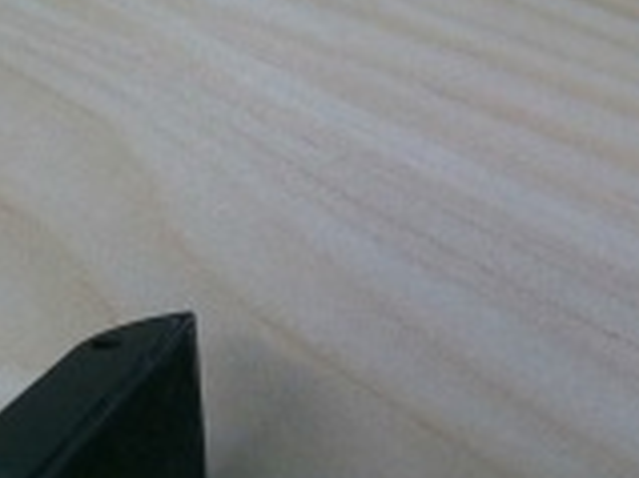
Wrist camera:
Input: From this vantage point, how far off is the spot at pixel [379, 271], in meters? A rough figure will do. Answer in a sentence.
Output: Relative to the camera, the spot at pixel [379, 271] sits at a depth of 0.12 m.
Input: Camera-to-spot at pixel [198, 170] range, in meters? A rough figure will do. Answer in a sentence.
Output: The z-distance from the camera to the spot at pixel [198, 170] is 0.13 m.
Input: What is the distance between the camera and the spot at pixel [624, 110], in meters? A rough figure will do. Answer in a sentence.
Output: The estimated depth of the spot at pixel [624, 110] from the camera is 0.12 m.
Input: At what distance from the camera does the spot at pixel [620, 463] appear, in meters? A rough figure will do. Tell me briefly.
Output: The spot at pixel [620, 463] sits 0.10 m from the camera.
Input: What's the 3D distance the spot at pixel [146, 130] to the spot at pixel [235, 467], in meters? A rough figure will do. Answer in a sentence.
Output: Measured point to point, the spot at pixel [146, 130] and the spot at pixel [235, 467] are 0.05 m apart.
Input: So which is further, the spot at pixel [146, 130] or the spot at pixel [235, 467]? Answer in a sentence.
Output: In terms of distance to the camera, between the spot at pixel [146, 130] and the spot at pixel [235, 467] the larger belongs to the spot at pixel [146, 130].
Input: how far away is the spot at pixel [223, 38] from the spot at pixel [624, 110]
(in meters) A rough figure will do. Answer in a sentence.
Output: The vector from the spot at pixel [624, 110] to the spot at pixel [223, 38] has a length of 0.06 m.
